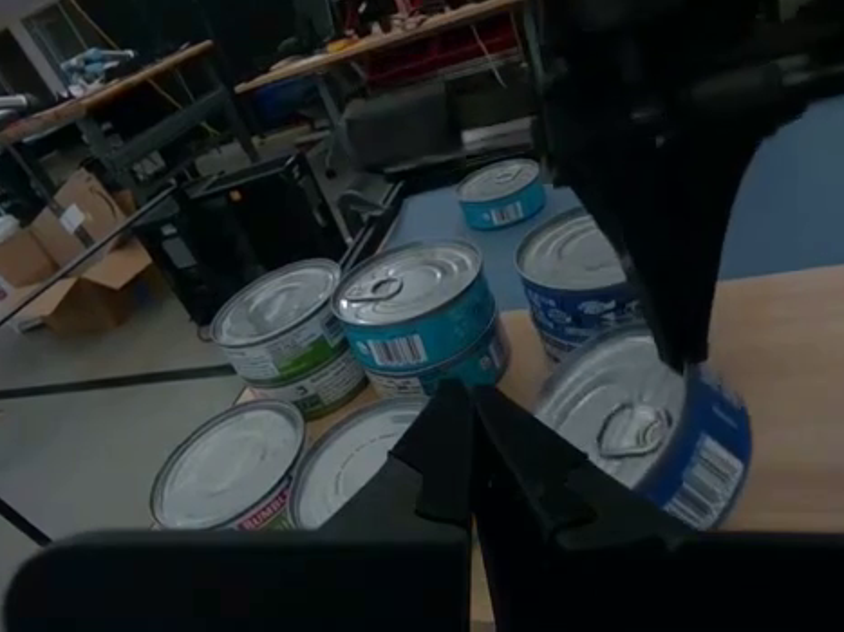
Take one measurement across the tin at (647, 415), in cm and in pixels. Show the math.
True span ≈ 7.6 cm
Endpoints: (564, 363), (744, 477)
Span in pixels = √((744 − 564)² + (477 − 363)²) = 213 px
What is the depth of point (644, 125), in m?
0.168
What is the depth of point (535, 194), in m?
0.566
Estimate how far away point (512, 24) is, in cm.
314.5
